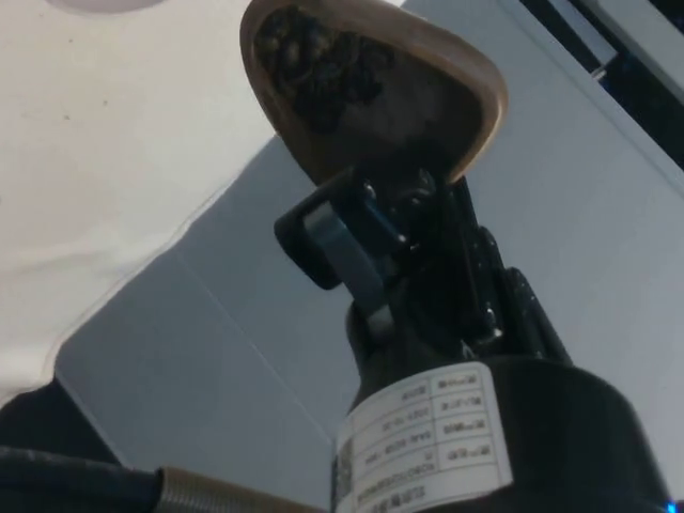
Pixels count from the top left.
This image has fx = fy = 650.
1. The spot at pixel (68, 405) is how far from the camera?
The spot at pixel (68, 405) lies at roughly 144 cm from the camera.
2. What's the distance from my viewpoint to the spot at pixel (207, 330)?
The camera depth at the spot at pixel (207, 330) is 133 cm.
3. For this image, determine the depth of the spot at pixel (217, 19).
The spot at pixel (217, 19) sits 43 cm from the camera.
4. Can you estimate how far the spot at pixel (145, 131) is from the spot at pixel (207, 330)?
Between the spot at pixel (207, 330) and the spot at pixel (145, 131), the distance is 89 cm.
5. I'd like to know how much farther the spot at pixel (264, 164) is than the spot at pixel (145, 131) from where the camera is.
Compared with the spot at pixel (145, 131), the spot at pixel (264, 164) is farther from the lens by 80 cm.
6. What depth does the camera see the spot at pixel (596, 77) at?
The camera sees the spot at pixel (596, 77) at a depth of 124 cm.
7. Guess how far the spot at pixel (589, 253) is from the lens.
The distance between the lens and the spot at pixel (589, 253) is 116 cm.
